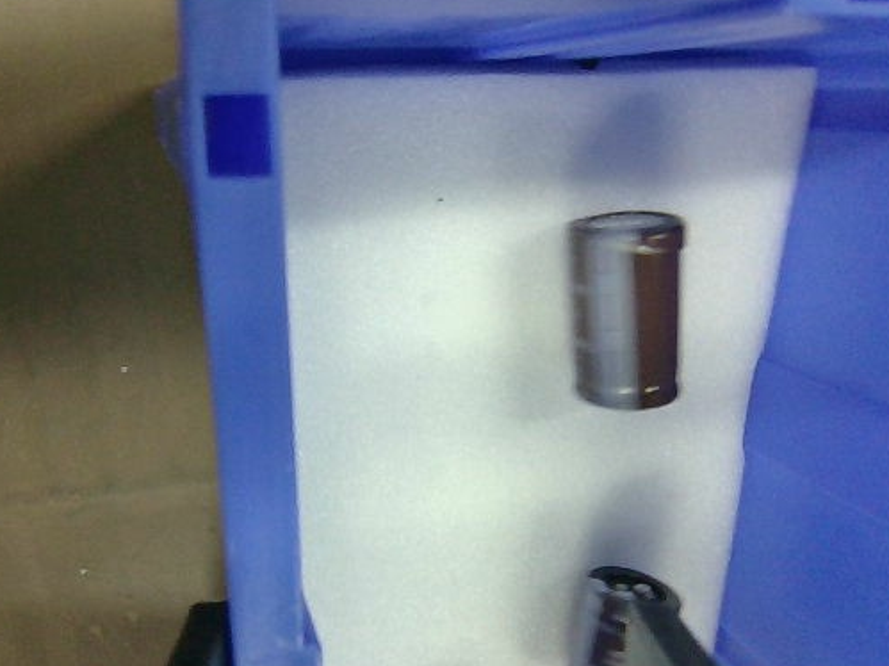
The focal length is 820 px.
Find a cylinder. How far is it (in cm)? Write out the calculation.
Pixel: (624, 251)
Edge pixels: (626, 212), (626, 408)
Size in the image = 408 - 212 = 196 px
True size ≈ 6.1 cm
Depth = focal length · true size / size in the image = 820 · 6.1 / 196 = 25.5 cm
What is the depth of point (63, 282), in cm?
25.8
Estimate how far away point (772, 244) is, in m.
0.281
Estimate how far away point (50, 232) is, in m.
0.253
